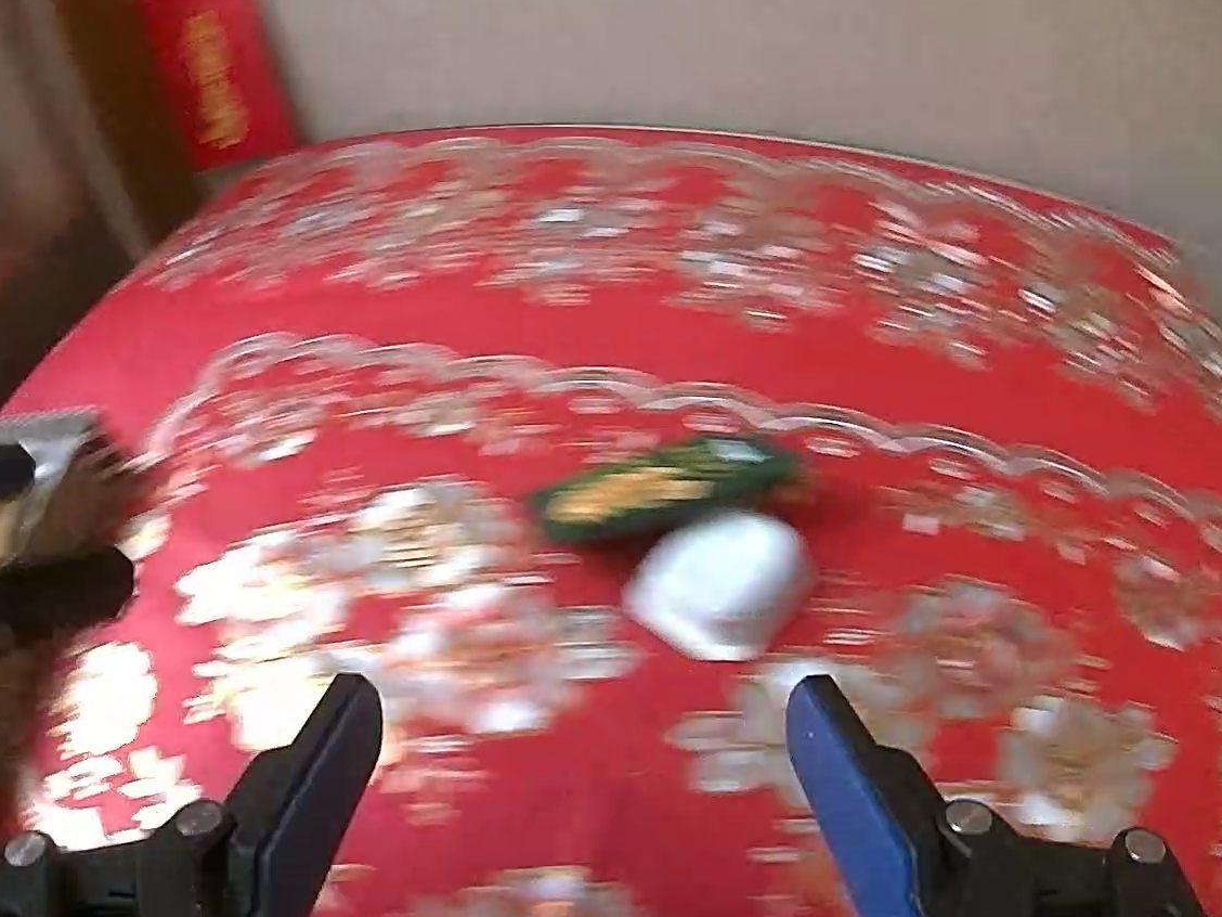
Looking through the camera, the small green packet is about 215 millimeters away.
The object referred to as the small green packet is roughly 90 millimeters long.
